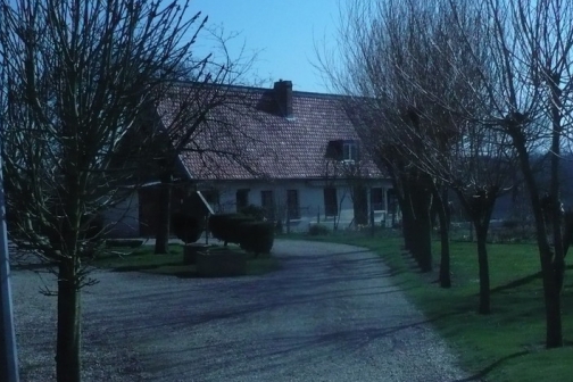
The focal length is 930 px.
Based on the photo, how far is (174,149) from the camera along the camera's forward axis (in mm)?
9352

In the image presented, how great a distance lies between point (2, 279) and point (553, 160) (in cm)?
700

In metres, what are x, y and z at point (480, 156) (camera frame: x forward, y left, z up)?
(14.81, -3.08, 0.55)

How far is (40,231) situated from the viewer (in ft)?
29.6

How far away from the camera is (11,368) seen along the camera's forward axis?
7836 mm

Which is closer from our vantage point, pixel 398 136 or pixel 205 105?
pixel 205 105

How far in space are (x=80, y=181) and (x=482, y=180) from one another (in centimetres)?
792

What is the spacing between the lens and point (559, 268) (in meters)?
11.7

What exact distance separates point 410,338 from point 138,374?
4.04 meters

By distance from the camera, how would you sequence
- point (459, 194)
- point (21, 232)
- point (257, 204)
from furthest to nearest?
point (257, 204) → point (459, 194) → point (21, 232)

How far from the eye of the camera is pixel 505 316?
14.6m

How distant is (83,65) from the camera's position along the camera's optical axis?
8.35 m

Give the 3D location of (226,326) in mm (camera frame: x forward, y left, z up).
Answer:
(14935, 958, -2181)

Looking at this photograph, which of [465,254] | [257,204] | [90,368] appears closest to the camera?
[90,368]

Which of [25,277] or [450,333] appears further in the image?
[25,277]

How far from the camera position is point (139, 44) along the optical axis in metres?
8.61

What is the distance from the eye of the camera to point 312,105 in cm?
4351

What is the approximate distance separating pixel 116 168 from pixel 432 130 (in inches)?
281

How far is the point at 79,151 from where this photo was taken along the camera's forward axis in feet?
27.8

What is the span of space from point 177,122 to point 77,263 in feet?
5.54

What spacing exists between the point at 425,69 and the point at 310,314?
5184 mm

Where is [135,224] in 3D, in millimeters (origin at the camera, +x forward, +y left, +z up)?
(34297, 5543, -1235)

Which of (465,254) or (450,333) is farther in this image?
(465,254)
